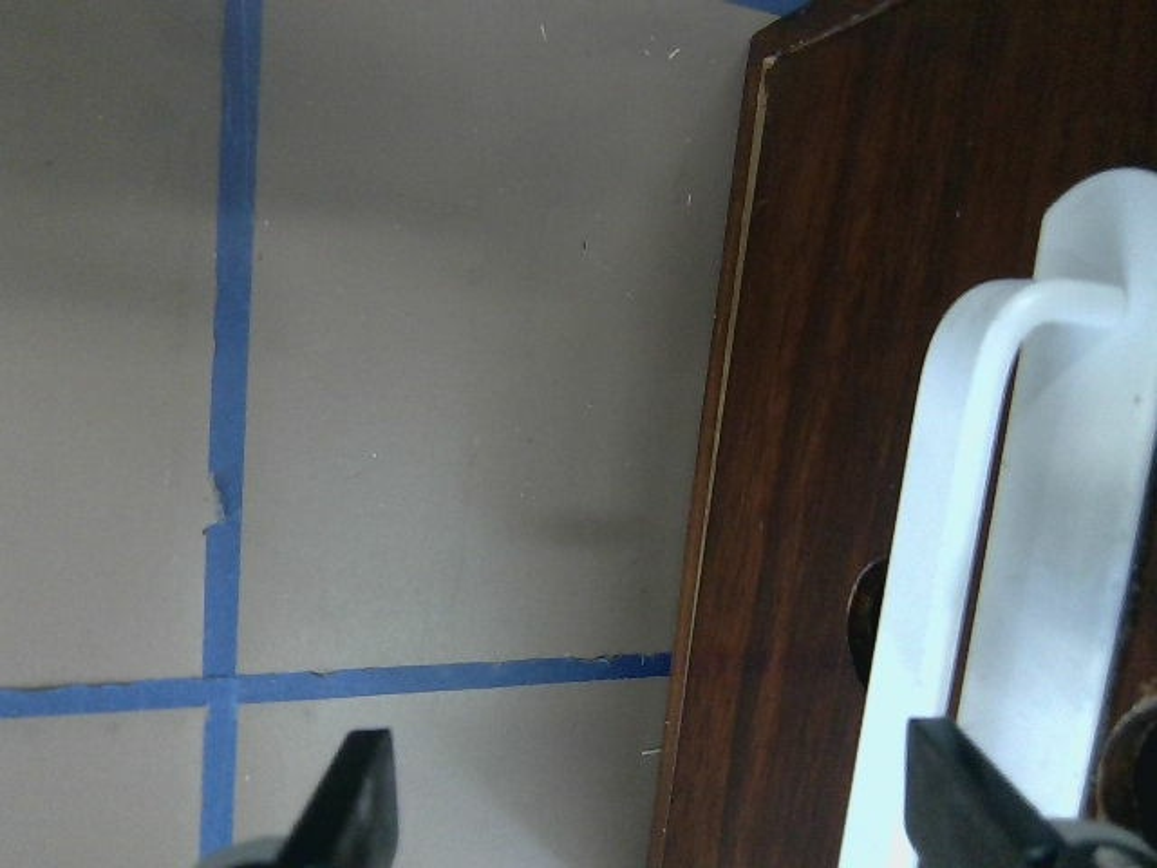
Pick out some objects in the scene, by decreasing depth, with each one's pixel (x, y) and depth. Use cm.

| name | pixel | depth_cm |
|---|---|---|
| brown wooden door | [895, 160] | 22.0 |
| white door handle | [1078, 454] | 15.2 |

